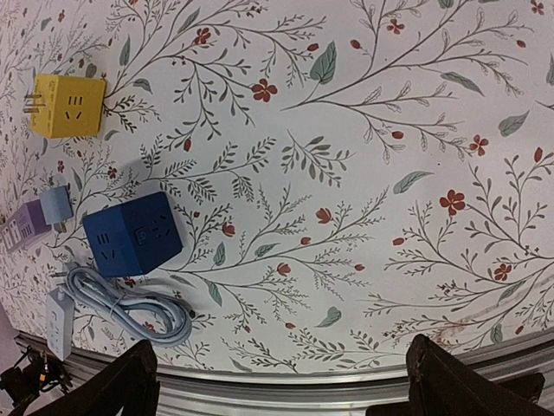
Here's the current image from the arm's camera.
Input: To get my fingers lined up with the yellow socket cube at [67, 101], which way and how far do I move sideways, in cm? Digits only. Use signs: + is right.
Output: -19.5
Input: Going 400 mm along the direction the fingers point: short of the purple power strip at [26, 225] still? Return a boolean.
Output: false
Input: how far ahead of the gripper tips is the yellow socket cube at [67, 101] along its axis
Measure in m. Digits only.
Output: 0.173
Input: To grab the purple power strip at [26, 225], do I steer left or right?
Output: left
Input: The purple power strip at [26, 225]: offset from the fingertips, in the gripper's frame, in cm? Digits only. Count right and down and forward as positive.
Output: (-35.4, 6.7, 21.0)
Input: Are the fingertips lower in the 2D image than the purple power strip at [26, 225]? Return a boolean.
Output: true
